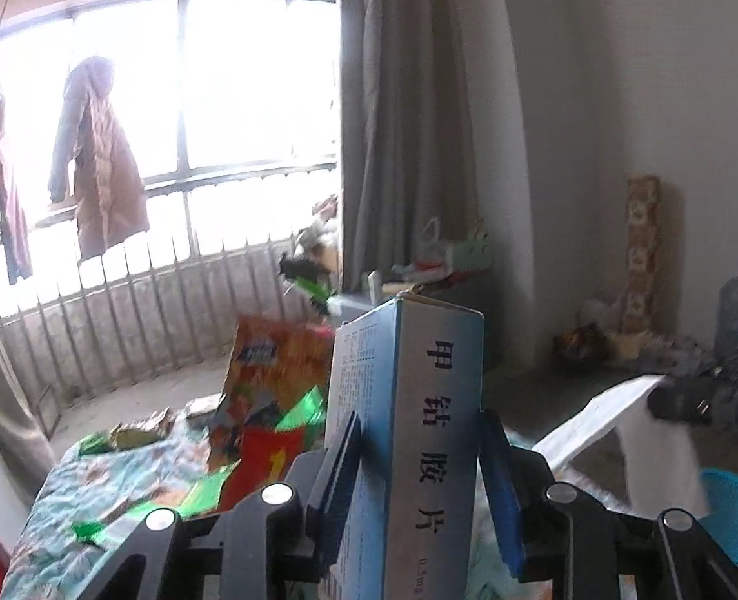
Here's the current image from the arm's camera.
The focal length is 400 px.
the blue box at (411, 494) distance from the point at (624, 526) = 0.06 metres
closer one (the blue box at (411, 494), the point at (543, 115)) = the blue box at (411, 494)
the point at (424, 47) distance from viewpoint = 1.46 metres
